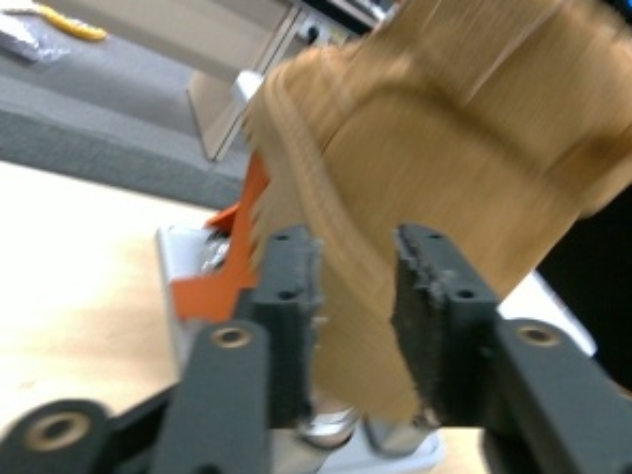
Compare the depth of the surface at (472, 297) and the surface at (114, 346). Which is farther? The surface at (114, 346)
How far away from the viewer does the surface at (168, 155) sit (metres)? Roughly is fine. 1.67 m
Along the viewing direction, how far away is the surface at (258, 376) (metres)? Roughly is fine. 0.06 m
Compute the depth of the surface at (196, 279) in camera coordinates. Measure in metres. Roughly is fine. 0.34 m
the surface at (371, 22) vs the surface at (93, 363), which is further away The surface at (371, 22)
What is the distance between the surface at (472, 297) and the surface at (93, 363), measured point to point (metres)? Roughly is fine. 0.30 m
